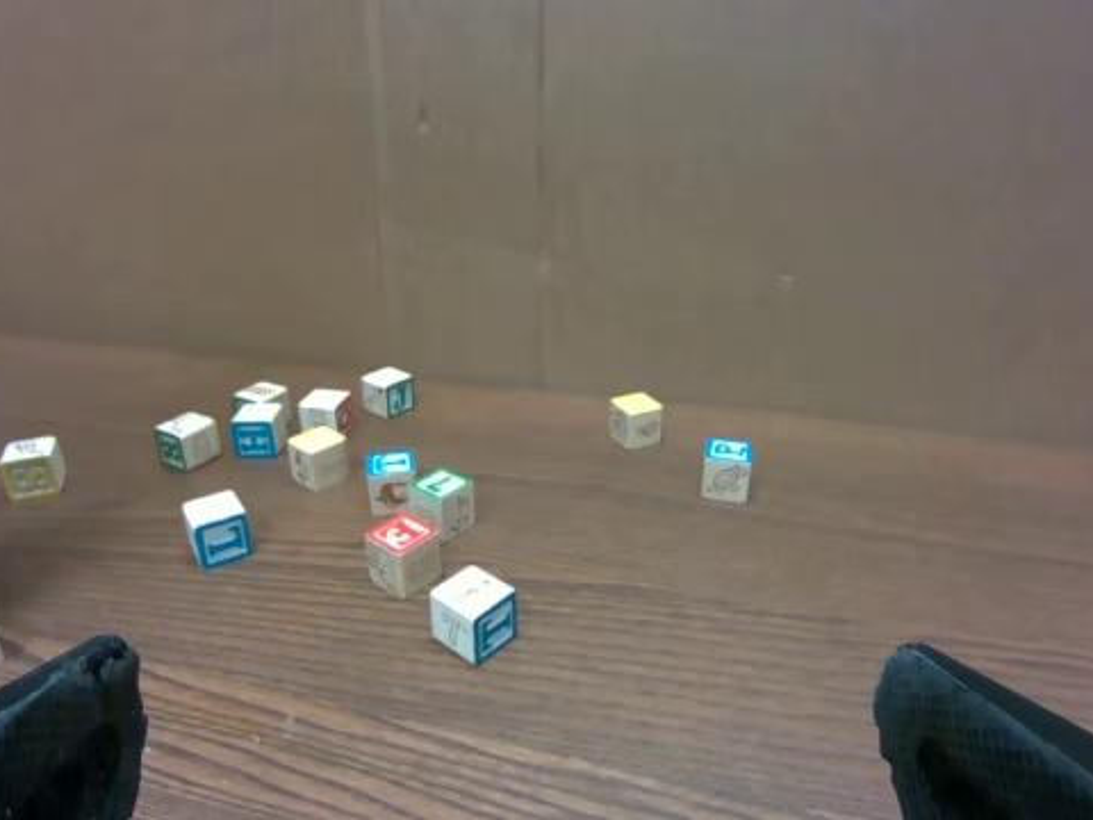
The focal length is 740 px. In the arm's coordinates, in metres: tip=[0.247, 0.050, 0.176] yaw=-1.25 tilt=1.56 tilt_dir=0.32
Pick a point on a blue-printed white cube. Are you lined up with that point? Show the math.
Blue-printed white cube: at (217, 522)
Spot straight below the gripper: below the image
Gap right in the image ~ -0.176 m
Gap up in the image ~ 0.278 m
Image right, in the arm's axes = (cos(yaw), sin(yaw)) = (cos(-1.25), sin(-1.25)) = (0.315, -0.949)
Image up, in the arm's axes = (-sin(yaw), cos(yaw)) = (0.949, 0.315)
Move = gap right * image right + gap up * image up = -0.176 * (0.315, -0.949) + 0.278 * (0.949, 0.315) = (0.208, 0.255) m
New position = tip + move = (0.247, 0.050) + (0.208, 0.255) = (0.455, 0.305) m
Distance to move = sqrt(0.208**2 + 0.255**2) = 0.329 m
Lined up (within 0.02 m)? 0.329 >= 0.02, so no
